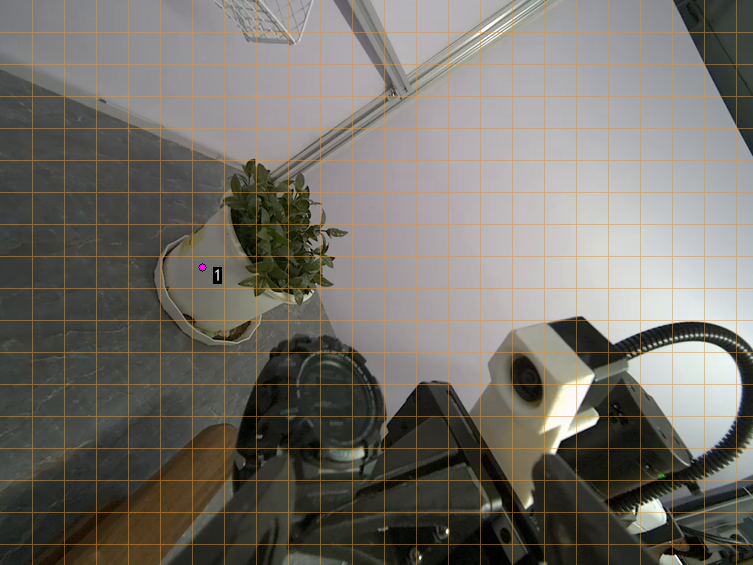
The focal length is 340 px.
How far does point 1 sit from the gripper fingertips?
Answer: roughly 41.4cm
